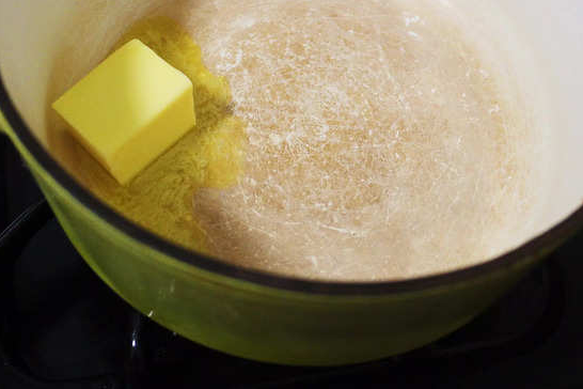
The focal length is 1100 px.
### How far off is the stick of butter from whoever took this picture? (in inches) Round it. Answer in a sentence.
The camera is separated from the stick of butter by 16 in.

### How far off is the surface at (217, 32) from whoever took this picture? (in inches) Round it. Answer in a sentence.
The camera is separated from the surface at (217, 32) by 18 in.

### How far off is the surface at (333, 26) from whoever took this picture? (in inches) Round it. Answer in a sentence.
The camera is separated from the surface at (333, 26) by 19 in.

